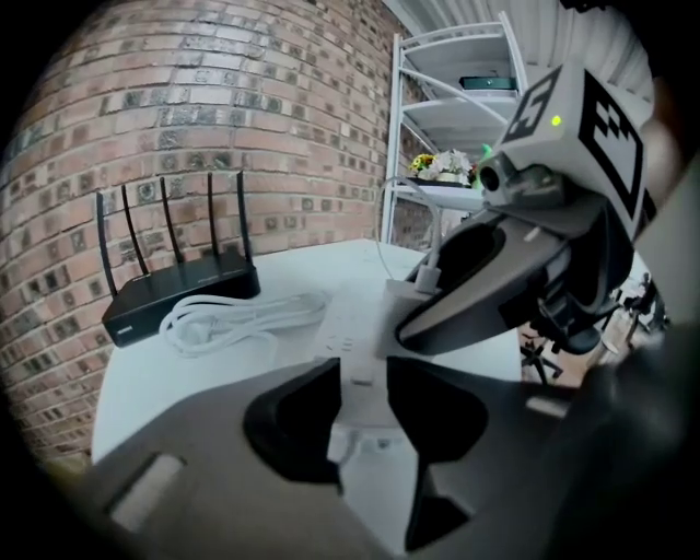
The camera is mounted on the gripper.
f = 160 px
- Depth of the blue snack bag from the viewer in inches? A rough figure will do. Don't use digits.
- No blue snack bag in this image.
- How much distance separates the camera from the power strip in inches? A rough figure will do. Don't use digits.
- Six inches.
